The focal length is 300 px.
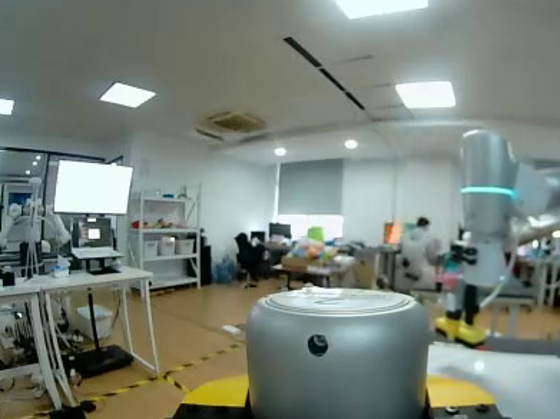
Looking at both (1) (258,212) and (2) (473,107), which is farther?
(1) (258,212)

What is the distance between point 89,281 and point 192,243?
3.559 meters

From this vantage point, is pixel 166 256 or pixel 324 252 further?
pixel 166 256

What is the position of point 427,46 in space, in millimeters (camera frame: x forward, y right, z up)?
(2108, 1157, 1453)

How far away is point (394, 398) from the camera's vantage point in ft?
0.200

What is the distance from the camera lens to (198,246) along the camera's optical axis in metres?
5.101

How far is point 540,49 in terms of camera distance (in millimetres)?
1551

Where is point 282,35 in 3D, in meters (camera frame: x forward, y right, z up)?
(2.278, -0.049, 1.482)

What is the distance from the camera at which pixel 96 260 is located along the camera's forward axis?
68.49 inches

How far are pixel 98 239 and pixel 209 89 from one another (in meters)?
2.168

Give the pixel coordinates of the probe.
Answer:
(337,395)

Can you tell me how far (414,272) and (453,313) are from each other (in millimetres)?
3788

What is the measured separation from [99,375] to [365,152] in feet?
16.546

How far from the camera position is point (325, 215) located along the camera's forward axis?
5.712 meters

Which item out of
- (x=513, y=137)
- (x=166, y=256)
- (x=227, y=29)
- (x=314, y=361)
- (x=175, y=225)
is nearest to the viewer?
(x=314, y=361)

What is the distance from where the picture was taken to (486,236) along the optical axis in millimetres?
428

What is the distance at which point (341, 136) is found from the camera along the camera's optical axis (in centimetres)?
454.4

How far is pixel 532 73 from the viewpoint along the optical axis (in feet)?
6.318
